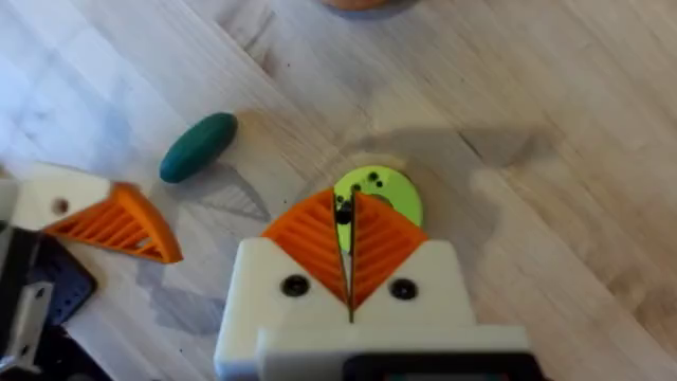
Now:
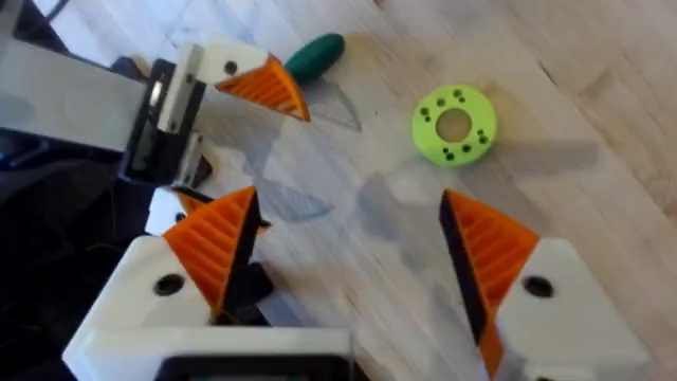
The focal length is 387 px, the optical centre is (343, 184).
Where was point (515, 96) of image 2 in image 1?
[437, 172]
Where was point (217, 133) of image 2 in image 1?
hidden
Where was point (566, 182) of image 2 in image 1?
[503, 262]
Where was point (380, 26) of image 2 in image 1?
[276, 101]
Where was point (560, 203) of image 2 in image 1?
[499, 286]
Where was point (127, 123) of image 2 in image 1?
out of view
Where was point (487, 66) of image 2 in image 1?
[402, 139]
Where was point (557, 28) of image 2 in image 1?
[474, 93]
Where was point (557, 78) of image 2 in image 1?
[480, 149]
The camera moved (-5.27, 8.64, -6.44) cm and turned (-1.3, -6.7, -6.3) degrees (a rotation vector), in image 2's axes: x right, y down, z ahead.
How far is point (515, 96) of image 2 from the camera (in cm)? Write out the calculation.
In image 1: (437, 172)
Lens distortion: small
With the camera's turn undone = (437, 172) rotated by (1.3, 6.7, 6.3) degrees = (488, 176)
Disparity in y = 176 - 96 = 80 px
Pixels from centre = 176 - 184 = -8 px
Depth = (focal length × move down - pixels from centre × move ahead) / disparity = (387 × 8.64 - (-8) × (-6.44)) / 80 = (3343.68 - 51.52) / 80 = 3292.16 / 80 = 41.2 cm
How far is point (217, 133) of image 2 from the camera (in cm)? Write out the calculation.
In image 1: hidden, so can't triangulate
Depth ≈ 50.5 cm
